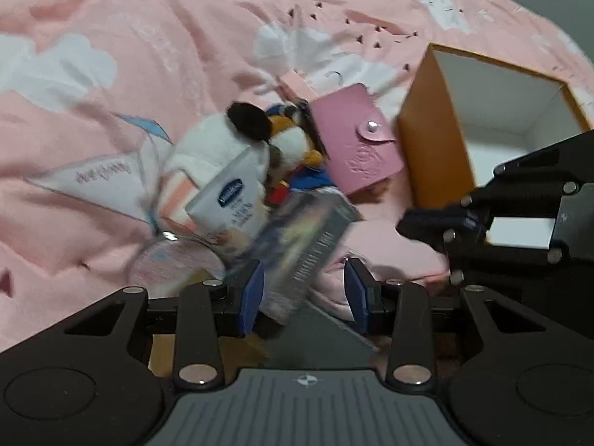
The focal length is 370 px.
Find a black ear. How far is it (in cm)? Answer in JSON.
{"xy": [251, 122], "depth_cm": 26.5}
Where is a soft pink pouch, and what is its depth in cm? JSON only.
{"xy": [359, 142], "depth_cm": 35.6}
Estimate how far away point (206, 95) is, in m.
0.34
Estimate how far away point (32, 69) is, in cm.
20.1
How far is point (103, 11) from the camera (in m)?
0.27
